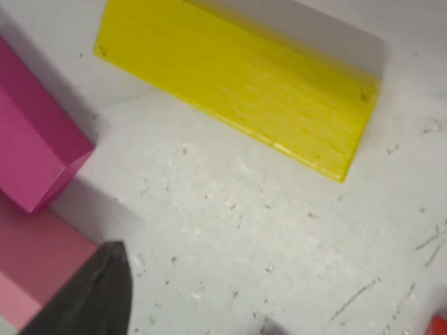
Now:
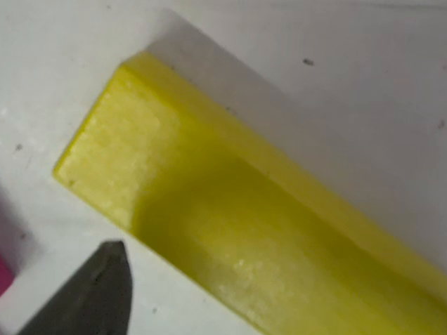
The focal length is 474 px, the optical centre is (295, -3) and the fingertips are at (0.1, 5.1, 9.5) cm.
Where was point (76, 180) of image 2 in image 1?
[108, 50]
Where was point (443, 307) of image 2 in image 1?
[356, 81]
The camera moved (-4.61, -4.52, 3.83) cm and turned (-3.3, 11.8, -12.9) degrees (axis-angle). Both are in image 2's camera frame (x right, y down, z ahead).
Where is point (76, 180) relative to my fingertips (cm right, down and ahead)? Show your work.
Match in image 1: (108, 50)
Lens distortion: small
Corrected for the turn = (108, 50) rotated by (3.3, -11.8, 12.9) degrees = (-20, -33)
Parallax in y = -33 - 180 = -213 px
Pixels from centre = -33 - (-3) = -30 px
Depth = (focal length × move down - pixels from centre × move ahead) / parallax = (474 × (-4.52) - (-30) × 3.83) / (-213) = (-2142.48 - (-114.9)) / (-213) = -2027.58 / (-213) = 9.5 cm
Right of the camera ≈ -4.4 cm
Down from the camera ≈ 3.4 cm
Offset = (right, down, depth) - fingertips = (-4.4, 3.4, 9.5) - (0.1, 5.1, 9.5) = (-4.5, -1.7, 0.0) cm
Is that point where the fingertips would close? maybe
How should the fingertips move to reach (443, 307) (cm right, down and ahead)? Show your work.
Match in image 1: (356, 81)
Lens distortion: small
Corrected for the turn = (356, 81) rotated by (3.3, -11.8, 12.9) degrees = (242, 54)
Parallax in y = 54 - 307 = -253 px
Pixels from centre = 54 - (-3) = 57 px
Depth = (focal length × move down - pixels from centre × move ahead) / parallax = (474 × (-4.52) - 57 × 3.83) / (-253) = (-2142.48 - 218.31) / (-253) = -2360.79 / (-253) = 9.3 cm
Right of the camera ≈ 2.9 cm
Down from the camera ≈ 5.7 cm
Offset = (right, down, depth) - fingertips = (2.9, 5.7, 9.3) - (0.1, 5.1, 9.5) = (2.8, 0.6, -0.2) cm
Is that point where the fingertips would close? maybe
